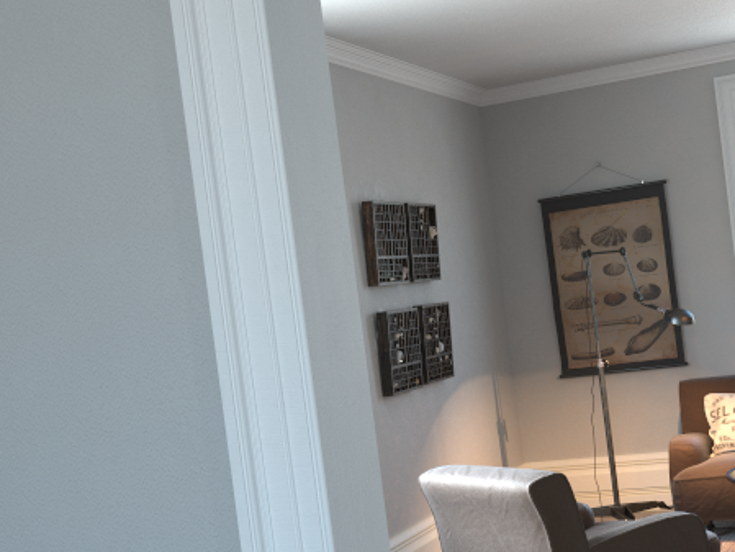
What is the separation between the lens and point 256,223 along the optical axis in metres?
2.08

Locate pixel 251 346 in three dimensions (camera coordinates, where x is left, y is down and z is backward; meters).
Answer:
(0.17, 0.10, -2.08)

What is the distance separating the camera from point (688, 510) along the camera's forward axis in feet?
25.4

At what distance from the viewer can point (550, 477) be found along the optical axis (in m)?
5.25

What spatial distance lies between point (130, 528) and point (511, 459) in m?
7.10

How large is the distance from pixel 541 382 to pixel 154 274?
736cm

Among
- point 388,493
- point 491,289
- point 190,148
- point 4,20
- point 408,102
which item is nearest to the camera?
point 190,148

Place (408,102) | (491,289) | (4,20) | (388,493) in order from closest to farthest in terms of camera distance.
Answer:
(4,20), (388,493), (408,102), (491,289)

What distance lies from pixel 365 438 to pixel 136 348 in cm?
38

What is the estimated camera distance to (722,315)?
29.4 feet

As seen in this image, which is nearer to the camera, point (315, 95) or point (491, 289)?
point (315, 95)

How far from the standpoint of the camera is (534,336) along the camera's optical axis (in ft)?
30.7

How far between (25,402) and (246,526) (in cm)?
43

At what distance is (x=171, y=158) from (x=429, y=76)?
627 cm

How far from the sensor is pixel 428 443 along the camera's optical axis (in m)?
7.66

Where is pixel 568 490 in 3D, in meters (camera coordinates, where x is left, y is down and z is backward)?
(-0.72, 0.78, -5.27)

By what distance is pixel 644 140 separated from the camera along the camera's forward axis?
9.10 m

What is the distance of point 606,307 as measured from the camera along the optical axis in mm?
9153

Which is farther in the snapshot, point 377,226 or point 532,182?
point 532,182

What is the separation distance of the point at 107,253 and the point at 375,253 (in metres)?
4.93

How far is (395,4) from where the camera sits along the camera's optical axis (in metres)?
6.32

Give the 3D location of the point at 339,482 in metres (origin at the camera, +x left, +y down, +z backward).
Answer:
(0.04, 0.30, -2.11)
